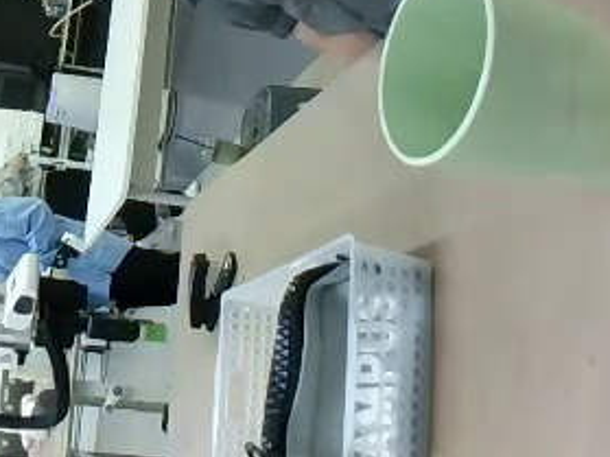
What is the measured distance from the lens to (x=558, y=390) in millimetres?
498

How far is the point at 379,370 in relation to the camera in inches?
21.41

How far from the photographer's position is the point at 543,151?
318 millimetres

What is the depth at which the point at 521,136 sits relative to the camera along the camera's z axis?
12.07 inches

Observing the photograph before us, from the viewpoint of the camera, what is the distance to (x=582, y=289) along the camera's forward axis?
0.484 m
